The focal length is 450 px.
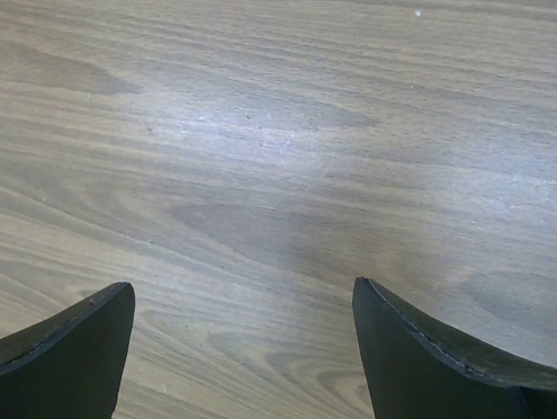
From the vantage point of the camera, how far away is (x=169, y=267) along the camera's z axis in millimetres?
256

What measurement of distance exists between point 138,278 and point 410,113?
0.577 feet

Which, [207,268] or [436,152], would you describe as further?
[207,268]

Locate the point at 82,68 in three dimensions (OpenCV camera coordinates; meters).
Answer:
(-0.118, -0.085, 0.266)

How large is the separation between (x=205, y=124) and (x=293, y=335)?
125 mm

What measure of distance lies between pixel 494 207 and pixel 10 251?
291 mm

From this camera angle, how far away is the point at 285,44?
0.766 feet

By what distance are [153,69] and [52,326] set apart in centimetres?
19.0

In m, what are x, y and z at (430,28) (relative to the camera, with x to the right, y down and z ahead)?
(0.071, -0.084, 0.215)

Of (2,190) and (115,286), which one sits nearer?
(115,286)

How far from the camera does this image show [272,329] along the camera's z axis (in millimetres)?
241

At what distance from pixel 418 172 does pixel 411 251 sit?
1.51 inches

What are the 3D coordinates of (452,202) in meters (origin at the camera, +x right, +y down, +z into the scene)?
(0.083, -0.003, 0.215)

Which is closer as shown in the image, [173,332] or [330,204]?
[330,204]

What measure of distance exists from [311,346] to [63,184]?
18.0cm

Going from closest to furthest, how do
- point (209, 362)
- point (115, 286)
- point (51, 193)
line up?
point (115, 286), point (209, 362), point (51, 193)

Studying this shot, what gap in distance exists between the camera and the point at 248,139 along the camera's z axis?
0.241 m

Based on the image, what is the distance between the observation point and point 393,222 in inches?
8.76

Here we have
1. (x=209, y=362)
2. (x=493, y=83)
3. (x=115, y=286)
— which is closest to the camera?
(x=115, y=286)

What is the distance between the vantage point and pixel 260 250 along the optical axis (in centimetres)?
24.1

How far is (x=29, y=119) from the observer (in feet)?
0.912

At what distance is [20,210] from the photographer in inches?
11.14

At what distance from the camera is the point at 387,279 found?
22.4 centimetres
